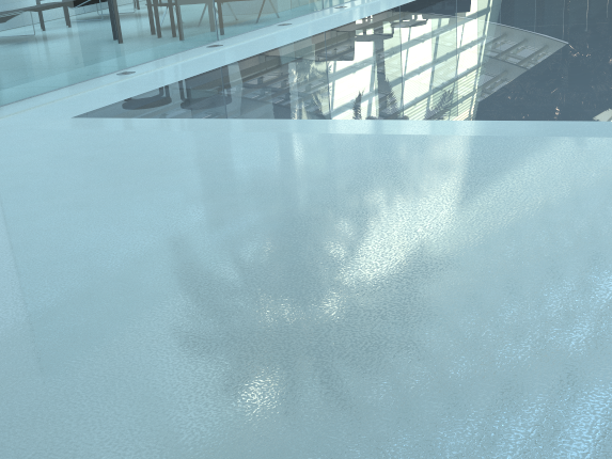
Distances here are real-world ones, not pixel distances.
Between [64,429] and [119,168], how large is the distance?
3247 millimetres

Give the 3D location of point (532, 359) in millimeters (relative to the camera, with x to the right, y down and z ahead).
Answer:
(674, 389, 2802)

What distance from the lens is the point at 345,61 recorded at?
9218 mm

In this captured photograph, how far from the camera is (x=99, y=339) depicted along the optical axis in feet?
10.5

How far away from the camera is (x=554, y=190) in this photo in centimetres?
443

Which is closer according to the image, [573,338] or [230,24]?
[573,338]

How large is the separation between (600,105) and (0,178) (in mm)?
3834

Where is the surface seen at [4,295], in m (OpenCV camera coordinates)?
(-1.22, 0.26, 3.71)

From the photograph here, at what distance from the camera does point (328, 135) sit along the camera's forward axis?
6.00 m

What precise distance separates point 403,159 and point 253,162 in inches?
34.2

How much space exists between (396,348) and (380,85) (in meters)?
5.05

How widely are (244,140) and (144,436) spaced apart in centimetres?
374

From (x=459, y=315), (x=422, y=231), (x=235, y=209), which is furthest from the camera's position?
(x=235, y=209)

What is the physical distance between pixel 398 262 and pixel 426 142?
199 cm

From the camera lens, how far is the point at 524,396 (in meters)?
2.59

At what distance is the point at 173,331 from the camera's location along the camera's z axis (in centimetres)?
322

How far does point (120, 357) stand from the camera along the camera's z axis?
305 centimetres

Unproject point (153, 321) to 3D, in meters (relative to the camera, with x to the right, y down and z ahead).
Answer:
(-0.55, 0.33, 3.32)

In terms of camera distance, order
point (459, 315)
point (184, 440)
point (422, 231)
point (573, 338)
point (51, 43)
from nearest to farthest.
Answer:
point (184, 440)
point (573, 338)
point (459, 315)
point (422, 231)
point (51, 43)

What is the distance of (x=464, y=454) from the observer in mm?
2323

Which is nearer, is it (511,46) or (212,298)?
(212,298)

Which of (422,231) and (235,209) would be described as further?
(235,209)

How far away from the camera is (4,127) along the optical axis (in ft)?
24.6
